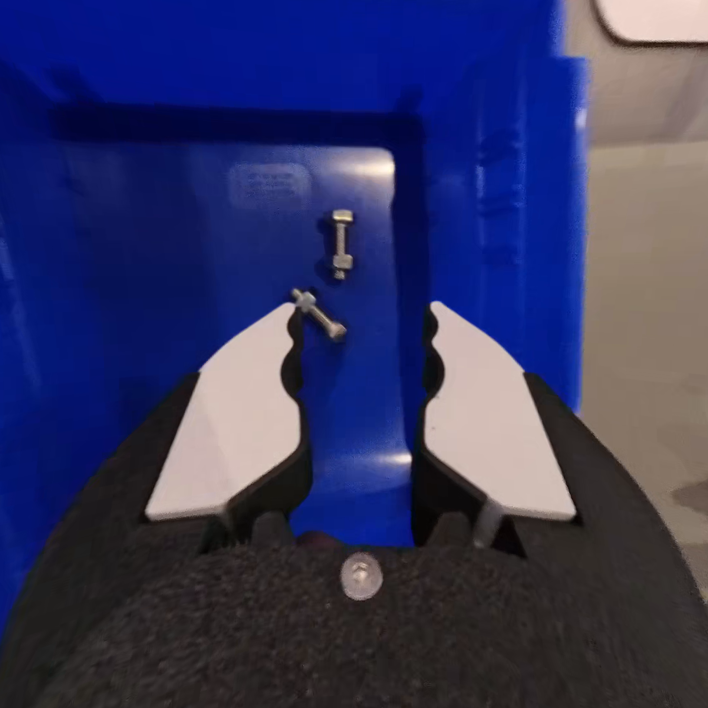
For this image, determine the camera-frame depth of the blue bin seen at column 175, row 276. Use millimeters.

188 millimeters

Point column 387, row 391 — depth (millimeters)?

229 millimeters

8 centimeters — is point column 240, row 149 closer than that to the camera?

No

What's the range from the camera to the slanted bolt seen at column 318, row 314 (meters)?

0.195 meters

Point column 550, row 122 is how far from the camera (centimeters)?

12.1 centimeters

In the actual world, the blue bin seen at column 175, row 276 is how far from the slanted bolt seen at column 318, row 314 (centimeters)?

7.8 centimeters

